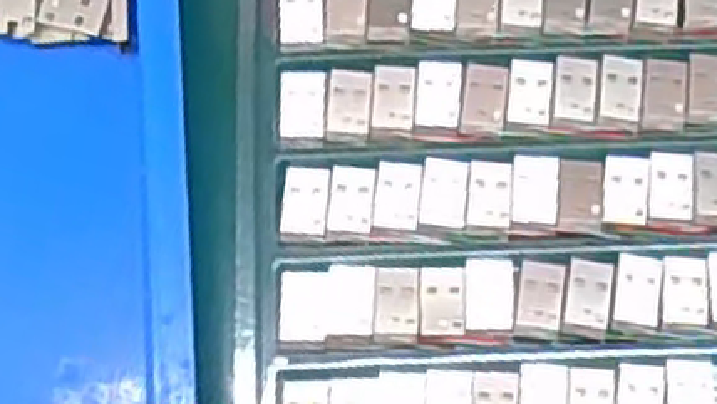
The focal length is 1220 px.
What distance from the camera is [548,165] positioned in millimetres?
325

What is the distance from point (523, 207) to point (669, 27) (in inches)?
2.63

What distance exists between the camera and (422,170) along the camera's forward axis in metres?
0.327

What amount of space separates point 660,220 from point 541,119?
0.138 ft

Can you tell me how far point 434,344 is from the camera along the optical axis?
1.044 ft

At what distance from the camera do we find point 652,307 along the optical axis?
0.314 meters

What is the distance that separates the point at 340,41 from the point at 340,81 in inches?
0.49

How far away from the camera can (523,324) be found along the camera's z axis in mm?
314

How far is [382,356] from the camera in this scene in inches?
12.48

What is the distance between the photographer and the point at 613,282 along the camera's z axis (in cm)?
31.5

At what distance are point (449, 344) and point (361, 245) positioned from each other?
0.115 feet

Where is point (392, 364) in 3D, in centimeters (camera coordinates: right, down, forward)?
(0.9, 4.2, 31.6)

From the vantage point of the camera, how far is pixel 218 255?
0.334 m

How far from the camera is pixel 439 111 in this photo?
0.332 m

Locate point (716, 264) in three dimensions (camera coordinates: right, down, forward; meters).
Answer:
(0.094, 0.016, 0.316)

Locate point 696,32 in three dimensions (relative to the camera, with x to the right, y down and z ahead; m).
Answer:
(0.094, -0.047, 0.334)

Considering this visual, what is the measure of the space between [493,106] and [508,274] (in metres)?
0.047

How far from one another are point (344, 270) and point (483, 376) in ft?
0.149
